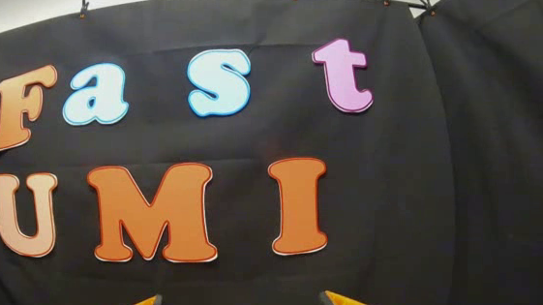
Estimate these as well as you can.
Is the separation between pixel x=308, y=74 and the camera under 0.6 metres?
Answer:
nope
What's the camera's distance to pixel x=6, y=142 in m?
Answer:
0.703 metres
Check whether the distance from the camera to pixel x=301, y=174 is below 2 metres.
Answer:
yep
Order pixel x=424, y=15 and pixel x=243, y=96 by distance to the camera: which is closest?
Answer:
pixel x=243, y=96
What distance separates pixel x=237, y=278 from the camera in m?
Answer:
0.772 metres
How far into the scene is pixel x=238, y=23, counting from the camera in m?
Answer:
0.944 metres
